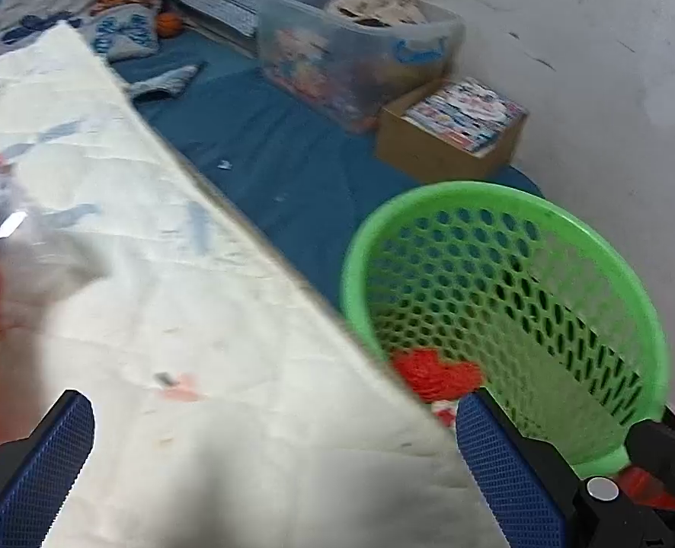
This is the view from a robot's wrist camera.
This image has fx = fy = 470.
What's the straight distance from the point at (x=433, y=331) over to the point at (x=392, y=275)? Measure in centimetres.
13.5
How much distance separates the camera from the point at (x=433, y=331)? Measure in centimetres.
51.0
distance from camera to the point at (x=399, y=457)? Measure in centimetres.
19.4
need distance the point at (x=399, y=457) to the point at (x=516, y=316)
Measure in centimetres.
31.7
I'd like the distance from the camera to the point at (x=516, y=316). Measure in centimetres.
46.5
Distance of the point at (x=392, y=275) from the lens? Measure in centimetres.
40.6
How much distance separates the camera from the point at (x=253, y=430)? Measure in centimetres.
19.3
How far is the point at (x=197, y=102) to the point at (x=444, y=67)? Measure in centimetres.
55.5
